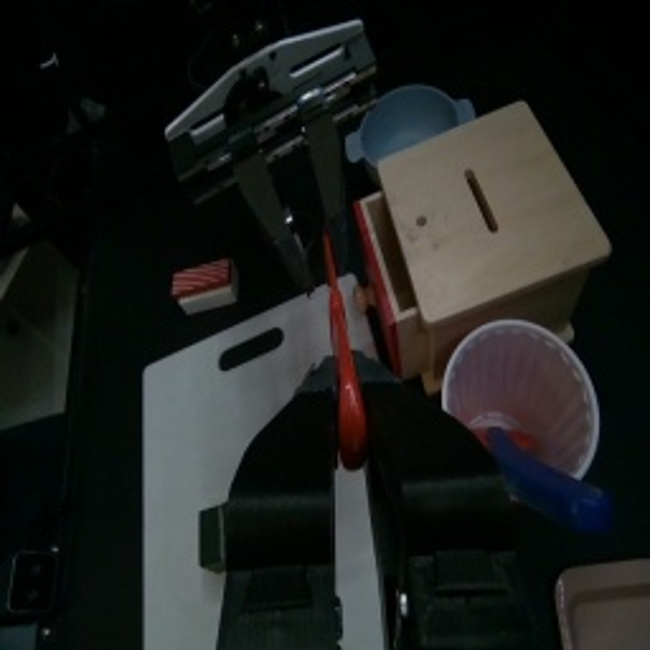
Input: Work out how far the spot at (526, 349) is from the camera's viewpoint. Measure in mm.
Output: 311 mm, roughly.
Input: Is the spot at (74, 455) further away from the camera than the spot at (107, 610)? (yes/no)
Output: yes
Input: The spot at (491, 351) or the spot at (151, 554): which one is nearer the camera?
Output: The spot at (491, 351) is in front.
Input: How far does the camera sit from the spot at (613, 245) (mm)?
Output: It's about 426 mm away.
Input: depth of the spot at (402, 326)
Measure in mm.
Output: Estimated at 344 mm.
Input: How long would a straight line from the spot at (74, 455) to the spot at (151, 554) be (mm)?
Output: Close to 148 mm.
